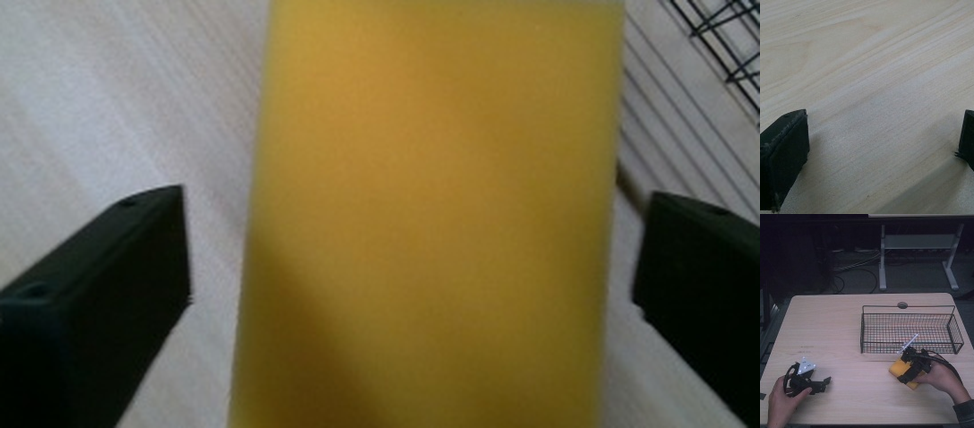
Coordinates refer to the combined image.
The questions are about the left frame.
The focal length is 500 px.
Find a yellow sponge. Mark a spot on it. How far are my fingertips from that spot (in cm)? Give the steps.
Where the fingertips would meet: pixel (400, 198), depth ≈ 11.2 cm
Yellow sponge: pixel (431, 204), depth ≈ 9.4 cm
Ahead = object depth - fingertip depth = 9.4 - 11.2 = -1.8 cm
Right of the fingertips ≈ 0.5 cm
Down from the fingertips ≈ 0.0 cm
Total distance = √(ahead² + right² + down²) = √((-1.8)² + 0.5² + 0.0²) = 1.9 cm
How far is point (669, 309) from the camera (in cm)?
7.9
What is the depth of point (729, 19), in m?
0.12
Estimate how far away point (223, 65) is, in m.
0.13
